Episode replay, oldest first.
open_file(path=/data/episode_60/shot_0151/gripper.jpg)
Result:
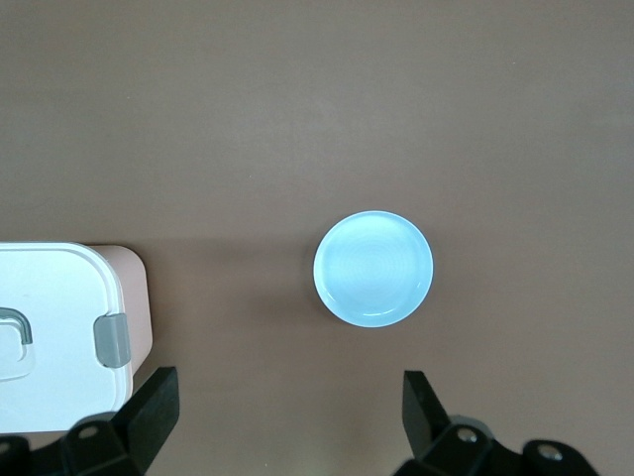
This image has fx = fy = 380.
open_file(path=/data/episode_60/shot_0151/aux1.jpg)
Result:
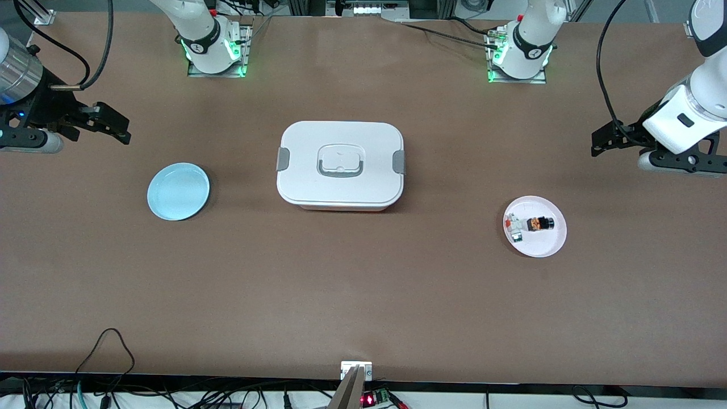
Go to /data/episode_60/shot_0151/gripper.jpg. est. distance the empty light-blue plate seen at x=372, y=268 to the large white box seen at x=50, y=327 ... 43.5 centimeters
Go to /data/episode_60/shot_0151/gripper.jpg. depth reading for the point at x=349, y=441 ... 65.4 centimeters
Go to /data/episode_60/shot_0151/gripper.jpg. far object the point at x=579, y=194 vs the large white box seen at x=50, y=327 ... the point at x=579, y=194
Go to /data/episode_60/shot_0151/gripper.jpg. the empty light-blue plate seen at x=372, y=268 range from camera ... 60.2 centimeters
